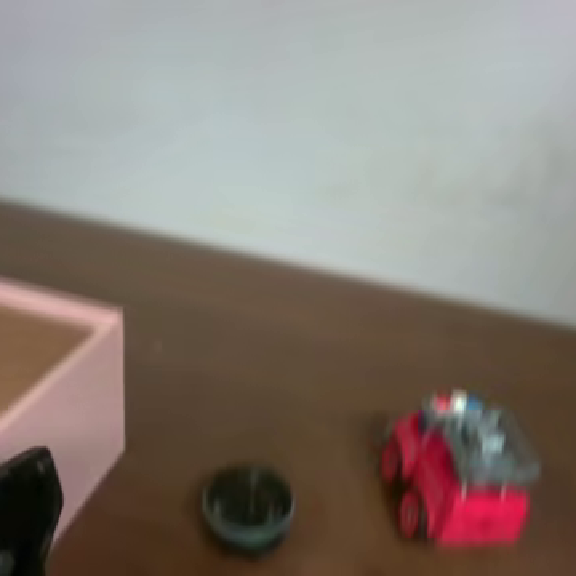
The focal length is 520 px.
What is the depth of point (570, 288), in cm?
59.9
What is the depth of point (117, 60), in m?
0.592
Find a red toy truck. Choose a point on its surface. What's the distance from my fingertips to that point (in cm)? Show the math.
Where the fingertips would meet: pixel (309, 476), depth: about 9.5 cm
Red toy truck: pixel (460, 464), depth: about 27.7 cm
Forward = object depth - fingertip depth = 27.7 - 9.5 = 18.2 cm
Right of the fingertips: about 8.0 cm
Down from the fingertips: about 6.1 cm
Distance = sqrt(forward^2 + right^2 + down^2) = sqrt(18.2^2 + 8.0^2 + 6.1^2) = 20.8 cm
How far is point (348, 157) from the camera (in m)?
0.587
